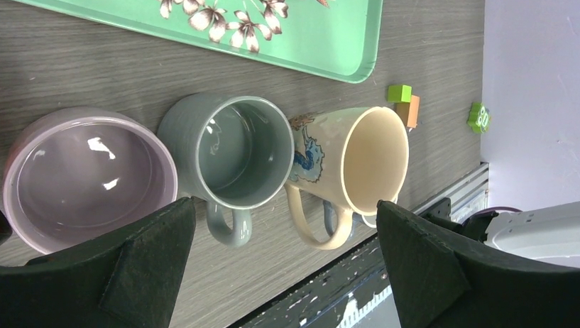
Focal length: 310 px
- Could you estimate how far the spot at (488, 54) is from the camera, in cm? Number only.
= 66.6
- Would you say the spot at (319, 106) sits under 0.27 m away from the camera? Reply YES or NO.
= NO
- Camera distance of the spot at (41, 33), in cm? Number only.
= 22.1
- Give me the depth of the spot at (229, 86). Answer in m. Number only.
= 0.316
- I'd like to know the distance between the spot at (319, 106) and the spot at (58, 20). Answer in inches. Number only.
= 10.7
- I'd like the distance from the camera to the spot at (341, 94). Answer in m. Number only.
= 0.415
